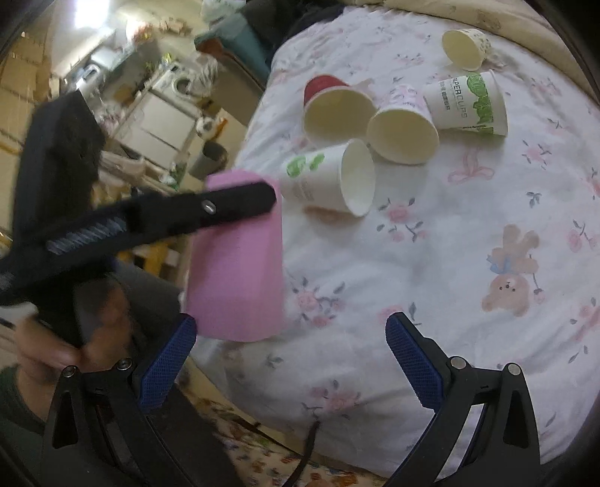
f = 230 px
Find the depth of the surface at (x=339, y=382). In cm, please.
16.2 cm.

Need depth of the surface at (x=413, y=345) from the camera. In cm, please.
7.9 cm.

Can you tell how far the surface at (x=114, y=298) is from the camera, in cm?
11.1 cm.

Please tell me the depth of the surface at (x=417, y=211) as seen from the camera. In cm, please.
19.1 cm.

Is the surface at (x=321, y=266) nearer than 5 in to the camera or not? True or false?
False.

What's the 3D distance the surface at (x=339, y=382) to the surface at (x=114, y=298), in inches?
6.9 in.

